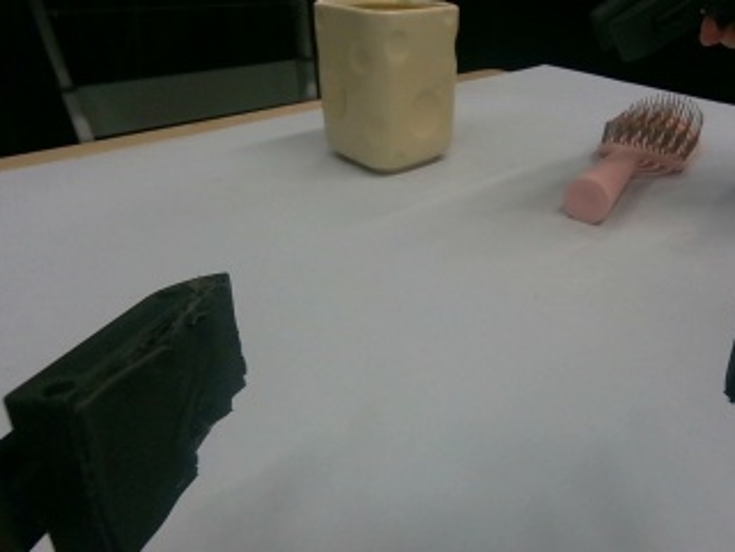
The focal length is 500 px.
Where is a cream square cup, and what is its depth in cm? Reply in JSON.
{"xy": [387, 54], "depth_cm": 32.2}
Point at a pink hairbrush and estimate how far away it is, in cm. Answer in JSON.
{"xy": [651, 136], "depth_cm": 38.8}
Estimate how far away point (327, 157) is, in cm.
40.3
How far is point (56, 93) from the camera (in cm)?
136.7
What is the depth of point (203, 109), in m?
1.67
